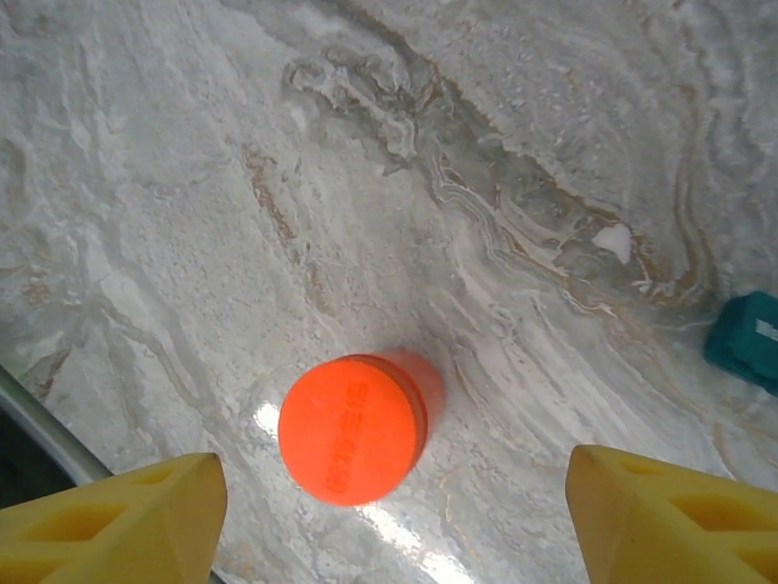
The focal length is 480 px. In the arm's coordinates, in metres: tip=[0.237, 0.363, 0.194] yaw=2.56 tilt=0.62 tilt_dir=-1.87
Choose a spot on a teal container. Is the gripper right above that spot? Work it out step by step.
Teal container: pixel (744, 341)
Where the gripper would land: (457, 400)
Gap right in the picture ≈ 0.132 m
Gap up in the picture ≈ 0.027 m
Picture right, in the arm's axes = (cos(yaw), sin(yaw)) = (cos(2.56), sin(2.56)) = (-0.836, 0.549)
Picture up, in the arm's axes = (-sin(yaw), cos(yaw)) = (-0.549, -0.836)
Move = gap right * picture right + gap up * picture up = 0.132 * (-0.836, 0.549) + 0.027 * (-0.549, -0.836) = (-0.125, 0.050) m
Goal = tip + move = (0.237, 0.363) + (-0.125, 0.050) = (0.112, 0.413) m
Distance to move = sqrt((-0.125)^2 + 0.050^2) = 0.135 m
Lined up (within 0.02 m)? 0.135 >= 0.02, so no
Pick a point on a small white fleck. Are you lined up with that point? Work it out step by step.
Small white fleck: pixel (613, 241)
Where the gripper would land: (457, 400)
Gap right in the picture ≈ 0.087 m
Gap up in the picture ≈ 0.084 m
Picture right, in the arm's axes = (cos(yaw), sin(yaw)) = (cos(2.56), sin(2.56)) = (-0.836, 0.549)
Picture up, in the arm's axes = (-sin(yaw), cos(yaw)) = (-0.549, -0.836)
Move = gap right * picture right + gap up * picture up = 0.087 * (-0.836, 0.549) + 0.084 * (-0.549, -0.836) = (-0.119, -0.022) m
Goal = tip + move = (0.237, 0.363) + (-0.119, -0.022) = (0.118, 0.341) m
Distance to move = sqrt((-0.119)^2 + (-0.022)^2) = 0.121 m
Lined up (within 0.02 m)? 0.121 >= 0.02, so no
